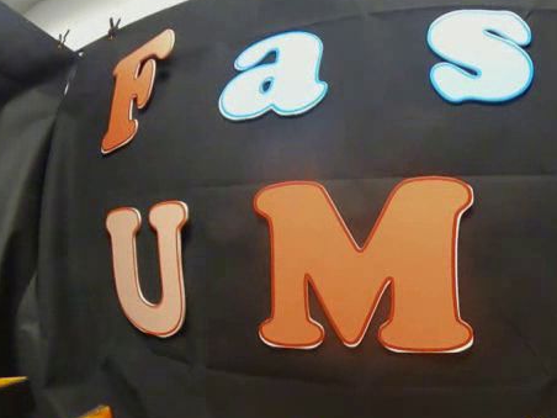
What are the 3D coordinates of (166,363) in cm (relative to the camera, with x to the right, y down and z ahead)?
(-26.7, 36.0, 78.6)

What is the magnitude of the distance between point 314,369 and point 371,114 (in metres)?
0.50

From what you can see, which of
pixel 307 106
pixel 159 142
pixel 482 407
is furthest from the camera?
pixel 159 142

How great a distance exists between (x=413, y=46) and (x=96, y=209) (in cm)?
81.0

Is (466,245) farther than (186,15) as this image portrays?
No

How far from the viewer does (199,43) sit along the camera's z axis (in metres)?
0.89

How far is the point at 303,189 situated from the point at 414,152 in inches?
7.56

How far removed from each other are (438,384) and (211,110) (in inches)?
28.67

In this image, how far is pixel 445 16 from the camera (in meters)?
0.63

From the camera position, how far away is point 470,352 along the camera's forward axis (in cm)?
51.5

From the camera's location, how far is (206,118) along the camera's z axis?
0.80 meters

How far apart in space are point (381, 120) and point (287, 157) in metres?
0.17

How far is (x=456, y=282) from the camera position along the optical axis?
0.53 metres

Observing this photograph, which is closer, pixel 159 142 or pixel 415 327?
pixel 415 327

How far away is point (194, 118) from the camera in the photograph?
2.680 feet

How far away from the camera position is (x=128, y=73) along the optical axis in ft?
3.22

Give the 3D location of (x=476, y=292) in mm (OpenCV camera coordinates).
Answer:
(287, 139, 514)

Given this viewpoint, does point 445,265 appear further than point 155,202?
No

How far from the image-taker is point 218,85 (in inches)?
32.17

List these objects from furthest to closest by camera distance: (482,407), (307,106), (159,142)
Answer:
(159,142) → (307,106) → (482,407)

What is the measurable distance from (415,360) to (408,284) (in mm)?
145

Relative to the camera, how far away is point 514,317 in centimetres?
48.8

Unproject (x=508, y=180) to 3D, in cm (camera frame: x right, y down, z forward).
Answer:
(33.6, -5.7, 51.5)
